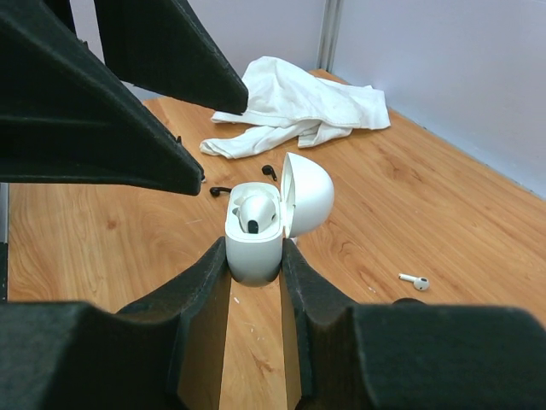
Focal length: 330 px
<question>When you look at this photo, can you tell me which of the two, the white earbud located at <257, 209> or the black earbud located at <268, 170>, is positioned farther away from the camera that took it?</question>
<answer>black earbud</answer>
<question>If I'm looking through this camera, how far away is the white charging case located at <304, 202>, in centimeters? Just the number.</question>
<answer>10.9</answer>
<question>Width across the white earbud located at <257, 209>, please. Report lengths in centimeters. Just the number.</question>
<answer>1.3</answer>
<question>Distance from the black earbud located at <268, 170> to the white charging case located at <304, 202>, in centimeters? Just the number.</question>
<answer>41.5</answer>
